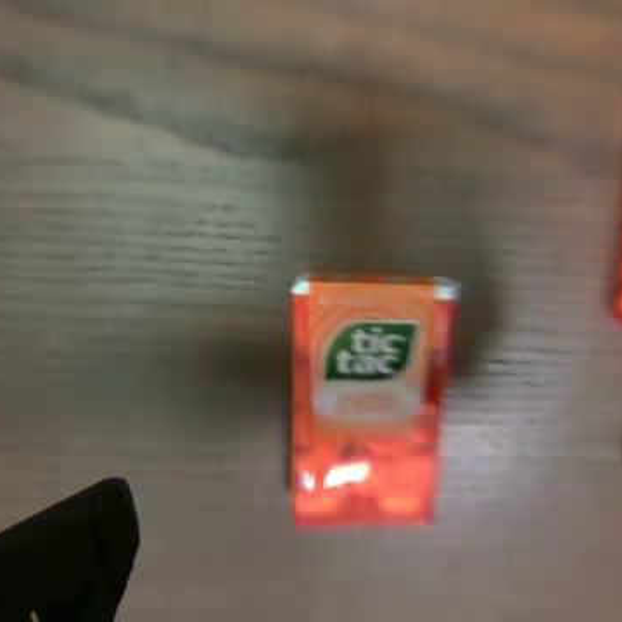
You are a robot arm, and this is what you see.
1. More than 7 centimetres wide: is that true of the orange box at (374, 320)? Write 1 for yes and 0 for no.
0
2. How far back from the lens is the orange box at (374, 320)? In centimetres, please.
13
